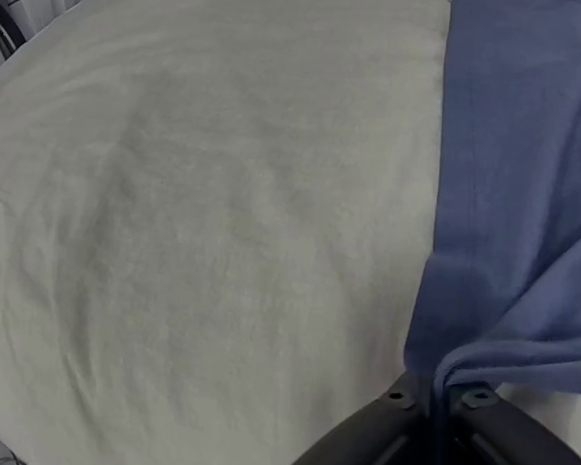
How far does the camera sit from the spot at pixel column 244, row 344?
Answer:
177 mm
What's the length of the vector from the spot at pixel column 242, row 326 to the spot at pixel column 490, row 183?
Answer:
146 mm
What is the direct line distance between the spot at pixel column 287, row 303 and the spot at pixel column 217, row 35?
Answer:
315 mm
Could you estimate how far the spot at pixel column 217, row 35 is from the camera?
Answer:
378 mm
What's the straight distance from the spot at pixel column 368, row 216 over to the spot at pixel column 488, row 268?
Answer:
67 mm
